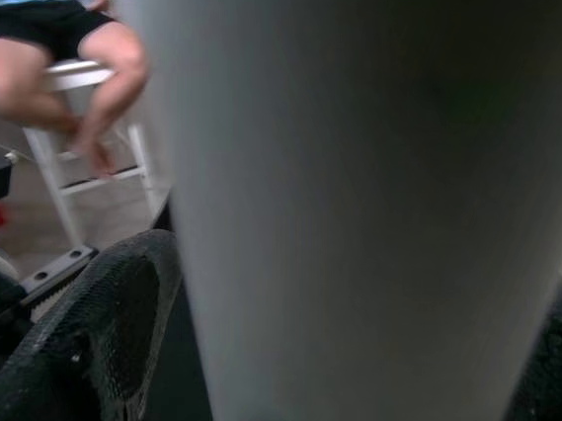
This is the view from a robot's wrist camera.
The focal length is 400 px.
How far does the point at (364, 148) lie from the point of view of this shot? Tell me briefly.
It's 5.7 cm away.
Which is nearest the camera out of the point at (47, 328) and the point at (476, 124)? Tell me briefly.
The point at (476, 124) is closest.
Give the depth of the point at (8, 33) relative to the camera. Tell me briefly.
94.9 cm or so.
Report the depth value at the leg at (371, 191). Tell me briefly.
That's 5.7 cm.
